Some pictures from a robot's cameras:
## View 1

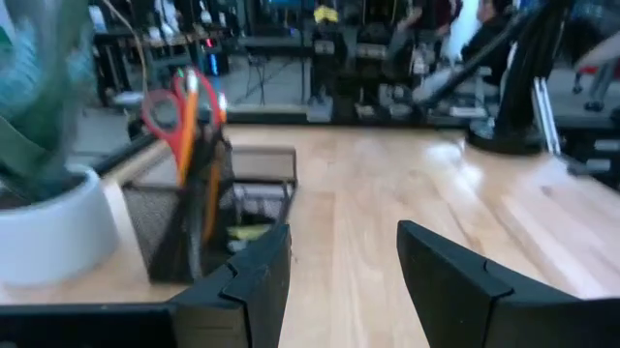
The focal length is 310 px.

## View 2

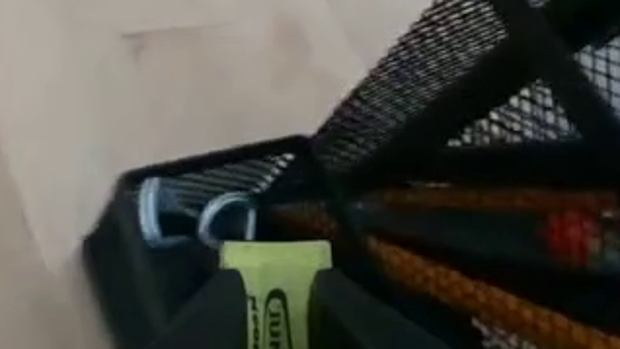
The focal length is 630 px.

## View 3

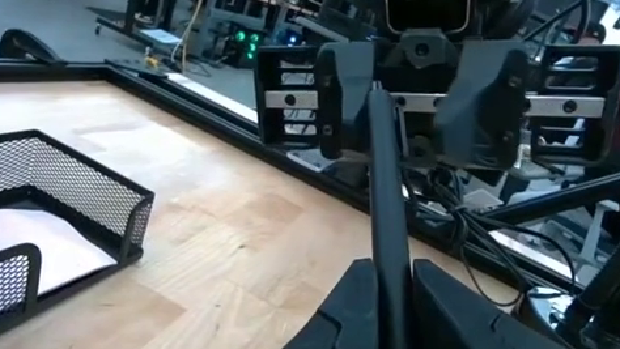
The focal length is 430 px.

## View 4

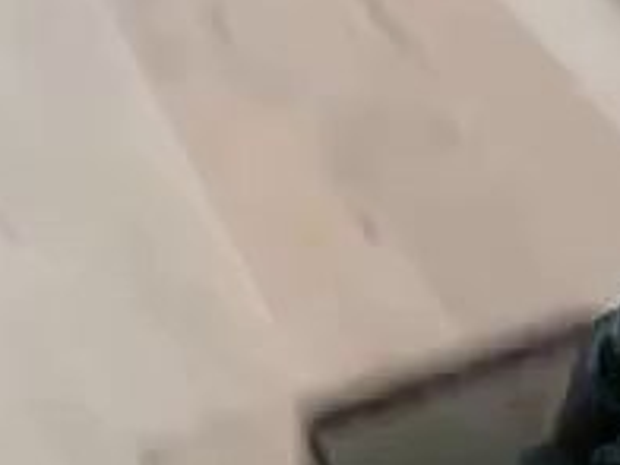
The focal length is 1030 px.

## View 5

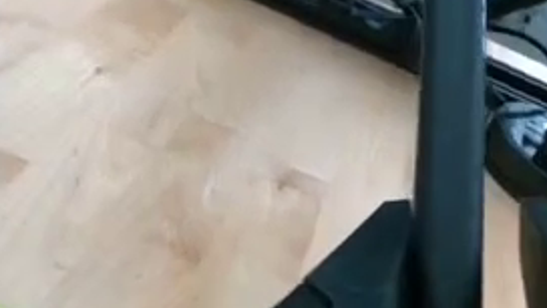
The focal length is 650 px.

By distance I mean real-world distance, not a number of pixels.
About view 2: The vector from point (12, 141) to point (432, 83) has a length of 4in.
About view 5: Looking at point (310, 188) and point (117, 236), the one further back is point (310, 188).
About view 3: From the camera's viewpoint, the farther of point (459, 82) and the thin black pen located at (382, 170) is point (459, 82).
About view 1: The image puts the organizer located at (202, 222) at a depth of 11in.
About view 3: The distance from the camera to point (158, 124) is 22in.
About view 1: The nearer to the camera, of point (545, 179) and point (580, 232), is point (580, 232).
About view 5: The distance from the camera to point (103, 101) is 16in.
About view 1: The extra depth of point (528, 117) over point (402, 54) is 7in.
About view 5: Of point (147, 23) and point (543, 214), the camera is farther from point (147, 23).
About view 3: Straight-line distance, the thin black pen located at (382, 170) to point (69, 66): 22in.
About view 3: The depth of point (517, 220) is 18in.
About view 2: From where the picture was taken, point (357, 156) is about 6in away.
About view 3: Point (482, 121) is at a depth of 7in.
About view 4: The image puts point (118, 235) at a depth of 12in.
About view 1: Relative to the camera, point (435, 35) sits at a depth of 17in.
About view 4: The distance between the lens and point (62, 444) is 10in.
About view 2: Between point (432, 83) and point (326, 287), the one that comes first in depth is point (326, 287).
